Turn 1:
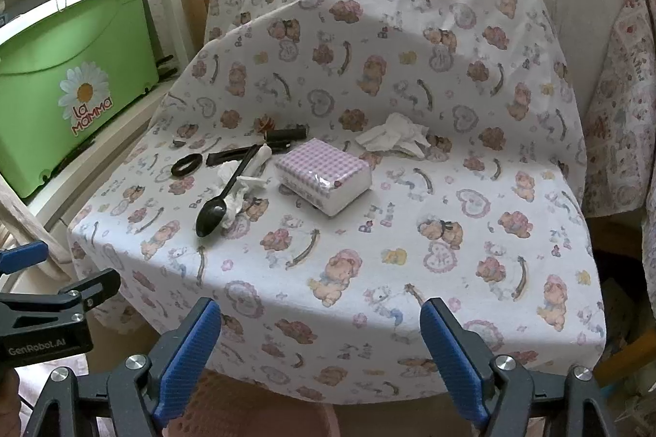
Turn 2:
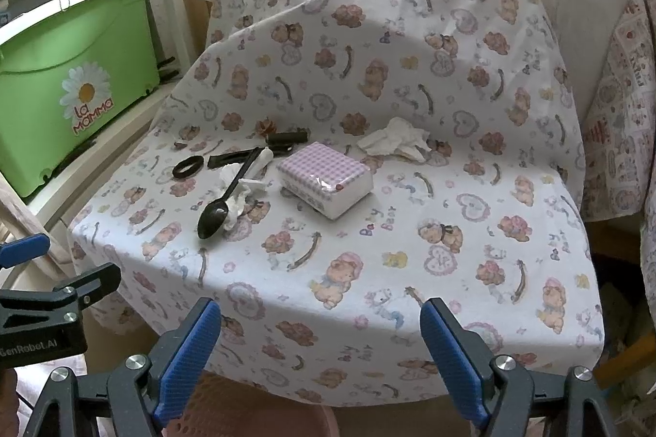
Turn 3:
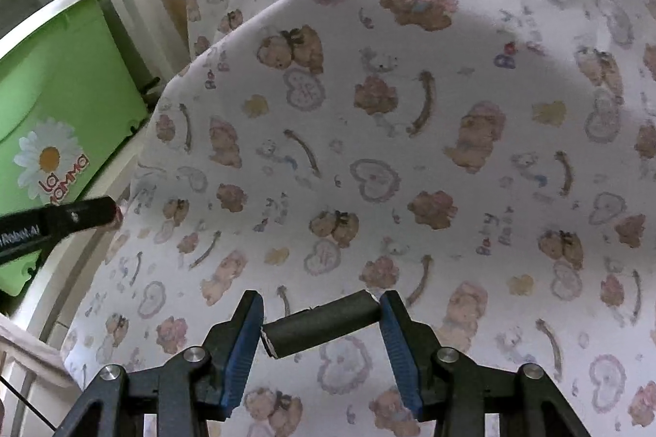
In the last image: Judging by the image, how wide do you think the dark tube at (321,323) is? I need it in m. Just about 0.015 m.
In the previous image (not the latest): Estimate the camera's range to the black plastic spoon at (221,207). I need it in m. About 0.244 m from the camera.
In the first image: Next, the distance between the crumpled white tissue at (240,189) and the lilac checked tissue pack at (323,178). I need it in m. 0.082 m or so.
